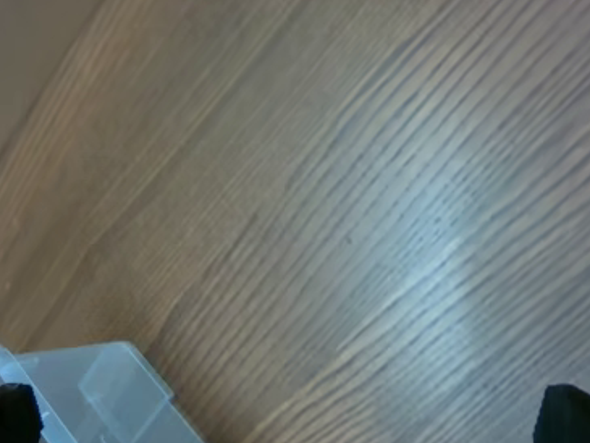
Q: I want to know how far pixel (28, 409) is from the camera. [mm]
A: 93
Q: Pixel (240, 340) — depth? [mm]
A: 417
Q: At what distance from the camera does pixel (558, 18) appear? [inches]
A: 13.1
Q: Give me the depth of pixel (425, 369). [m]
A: 0.361
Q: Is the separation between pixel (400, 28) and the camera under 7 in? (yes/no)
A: No
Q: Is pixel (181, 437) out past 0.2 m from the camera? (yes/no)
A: Yes
